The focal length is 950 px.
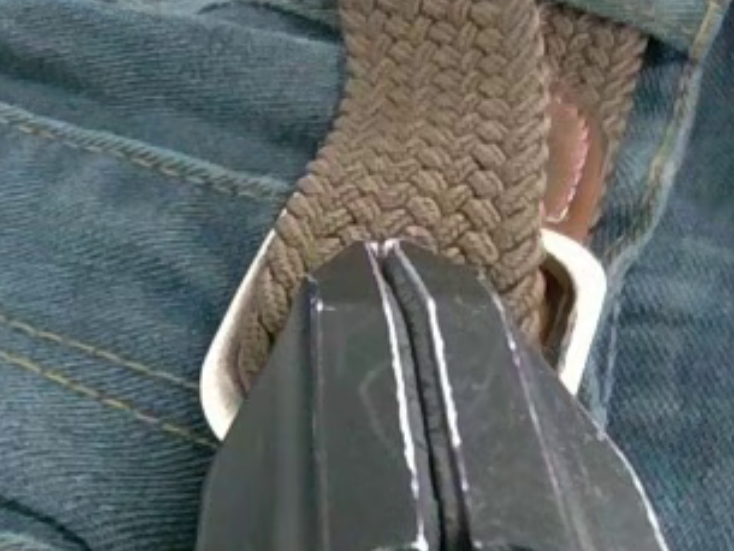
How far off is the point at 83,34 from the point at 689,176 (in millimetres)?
94

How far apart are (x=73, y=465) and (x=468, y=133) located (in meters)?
0.056

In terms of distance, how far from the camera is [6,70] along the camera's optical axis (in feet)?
0.466

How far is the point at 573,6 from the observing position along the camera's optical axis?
140 millimetres

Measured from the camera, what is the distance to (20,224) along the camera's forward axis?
12.1 centimetres

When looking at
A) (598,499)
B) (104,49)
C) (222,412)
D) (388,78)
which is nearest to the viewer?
(598,499)

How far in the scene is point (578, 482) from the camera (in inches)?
2.55

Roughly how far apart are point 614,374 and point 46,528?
6.8 cm

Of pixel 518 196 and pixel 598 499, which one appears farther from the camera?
pixel 518 196

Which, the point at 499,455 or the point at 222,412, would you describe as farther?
the point at 222,412

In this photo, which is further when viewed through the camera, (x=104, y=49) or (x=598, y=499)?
(x=104, y=49)

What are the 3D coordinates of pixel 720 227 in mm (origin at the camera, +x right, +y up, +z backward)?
(50, 7, -136)

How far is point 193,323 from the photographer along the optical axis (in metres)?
0.113

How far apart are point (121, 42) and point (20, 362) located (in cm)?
5.8

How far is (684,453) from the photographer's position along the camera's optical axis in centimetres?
11.1

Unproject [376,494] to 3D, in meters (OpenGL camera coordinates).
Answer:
(0.001, -0.014, -0.061)

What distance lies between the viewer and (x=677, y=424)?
4.47 inches

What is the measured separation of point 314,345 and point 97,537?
0.039 m

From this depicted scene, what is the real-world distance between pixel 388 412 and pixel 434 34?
63 millimetres

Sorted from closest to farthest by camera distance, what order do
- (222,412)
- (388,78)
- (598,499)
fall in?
(598,499) → (222,412) → (388,78)

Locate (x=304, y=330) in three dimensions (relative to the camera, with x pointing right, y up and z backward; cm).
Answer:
(-0.5, -0.4, -7.3)

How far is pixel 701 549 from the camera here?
10.3 centimetres

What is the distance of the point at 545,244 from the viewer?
10.3cm
